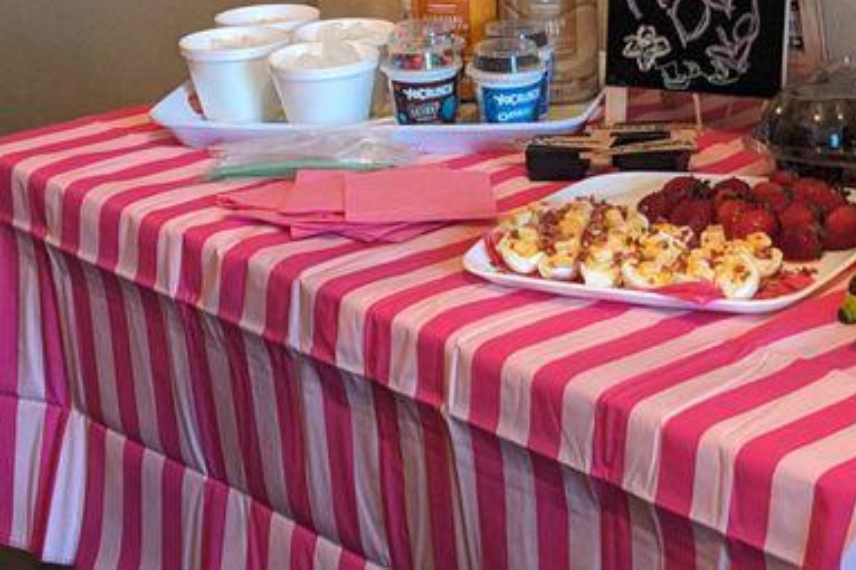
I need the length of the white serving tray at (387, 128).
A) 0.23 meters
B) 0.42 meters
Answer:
B)
